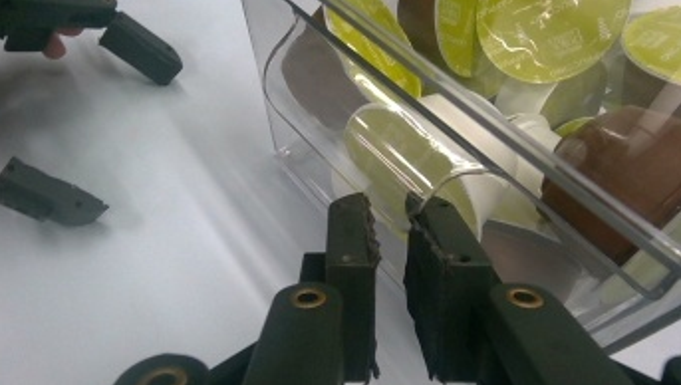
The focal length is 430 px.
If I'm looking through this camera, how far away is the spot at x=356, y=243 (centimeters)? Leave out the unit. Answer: 8.3
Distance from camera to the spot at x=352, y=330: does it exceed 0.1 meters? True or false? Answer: false
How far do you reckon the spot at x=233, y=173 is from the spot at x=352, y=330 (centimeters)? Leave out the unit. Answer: 15.9
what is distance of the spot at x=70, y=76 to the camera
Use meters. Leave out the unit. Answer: 0.265
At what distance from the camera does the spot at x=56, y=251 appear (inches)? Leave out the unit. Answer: 7.7
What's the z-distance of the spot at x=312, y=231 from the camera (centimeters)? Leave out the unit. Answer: 20.0
